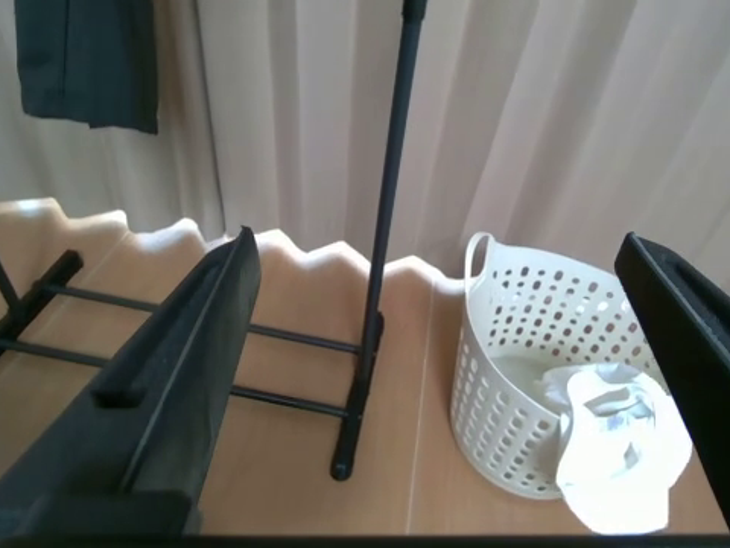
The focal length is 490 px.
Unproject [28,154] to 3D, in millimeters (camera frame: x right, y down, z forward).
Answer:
(-869, -309, 1312)

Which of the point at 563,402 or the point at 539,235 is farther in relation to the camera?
the point at 539,235

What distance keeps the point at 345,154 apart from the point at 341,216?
189mm

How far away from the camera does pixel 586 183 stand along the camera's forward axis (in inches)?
43.25

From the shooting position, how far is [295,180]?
1.22 meters

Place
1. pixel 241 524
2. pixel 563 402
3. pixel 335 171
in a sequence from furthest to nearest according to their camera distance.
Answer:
pixel 335 171 → pixel 241 524 → pixel 563 402

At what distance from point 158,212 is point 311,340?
57.6cm

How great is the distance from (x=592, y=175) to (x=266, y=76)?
0.77 meters

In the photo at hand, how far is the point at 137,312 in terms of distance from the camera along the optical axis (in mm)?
1169

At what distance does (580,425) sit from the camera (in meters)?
0.66

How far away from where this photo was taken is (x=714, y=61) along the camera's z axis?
2.861 feet

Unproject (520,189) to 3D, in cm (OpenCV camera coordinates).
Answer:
(37.9, -20.4, 115.8)

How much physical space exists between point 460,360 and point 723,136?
2.470ft

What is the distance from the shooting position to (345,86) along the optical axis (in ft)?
3.55

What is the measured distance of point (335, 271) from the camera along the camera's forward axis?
4.463 ft

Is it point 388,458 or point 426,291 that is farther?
point 426,291

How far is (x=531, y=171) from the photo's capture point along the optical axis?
1115 millimetres

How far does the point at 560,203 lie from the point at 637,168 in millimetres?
185

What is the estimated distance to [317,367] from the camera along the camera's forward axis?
43.75 inches

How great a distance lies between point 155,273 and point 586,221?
1.10 meters

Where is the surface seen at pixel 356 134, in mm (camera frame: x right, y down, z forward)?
(-18, -328, 1158)

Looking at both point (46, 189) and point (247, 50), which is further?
point (46, 189)

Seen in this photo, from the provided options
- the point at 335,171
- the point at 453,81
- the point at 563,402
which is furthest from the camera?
the point at 335,171
